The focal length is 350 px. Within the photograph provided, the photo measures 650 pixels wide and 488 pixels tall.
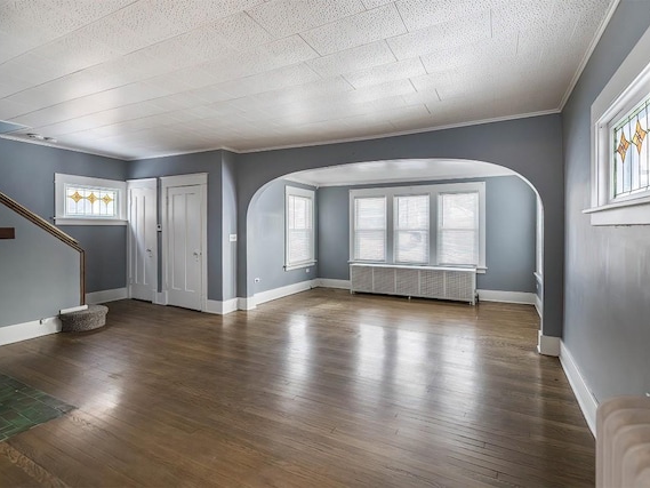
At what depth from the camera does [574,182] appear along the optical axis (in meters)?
3.10

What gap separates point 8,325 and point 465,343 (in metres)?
5.43

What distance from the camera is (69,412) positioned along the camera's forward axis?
2.61m

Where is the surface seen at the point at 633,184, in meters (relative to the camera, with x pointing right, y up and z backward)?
(1.66, 0.32, -1.88)

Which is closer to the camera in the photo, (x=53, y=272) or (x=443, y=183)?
(x=53, y=272)

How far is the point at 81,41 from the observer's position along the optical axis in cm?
244

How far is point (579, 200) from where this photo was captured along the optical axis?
2.88 meters

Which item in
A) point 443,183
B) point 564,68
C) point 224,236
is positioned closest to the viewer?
point 564,68

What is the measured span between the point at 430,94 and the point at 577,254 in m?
1.92

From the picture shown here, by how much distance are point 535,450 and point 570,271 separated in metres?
1.79

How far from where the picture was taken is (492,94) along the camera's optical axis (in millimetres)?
3317

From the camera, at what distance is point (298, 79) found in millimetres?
3031

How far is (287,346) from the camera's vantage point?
410 cm

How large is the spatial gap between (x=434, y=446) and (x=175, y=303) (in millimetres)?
5174

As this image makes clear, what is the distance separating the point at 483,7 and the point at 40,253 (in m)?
5.36

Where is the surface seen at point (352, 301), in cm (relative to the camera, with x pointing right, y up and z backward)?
(53, -110, -680)

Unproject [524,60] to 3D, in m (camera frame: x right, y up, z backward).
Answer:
(1.53, 1.41, -2.67)

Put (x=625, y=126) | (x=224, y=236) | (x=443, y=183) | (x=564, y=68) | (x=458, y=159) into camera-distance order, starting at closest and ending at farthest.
(x=625, y=126) → (x=564, y=68) → (x=458, y=159) → (x=224, y=236) → (x=443, y=183)

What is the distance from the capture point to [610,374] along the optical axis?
2.09 meters

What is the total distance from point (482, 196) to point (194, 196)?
5242mm

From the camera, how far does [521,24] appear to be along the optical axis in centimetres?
221

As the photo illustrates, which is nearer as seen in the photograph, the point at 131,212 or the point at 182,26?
the point at 182,26

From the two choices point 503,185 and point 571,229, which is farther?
point 503,185
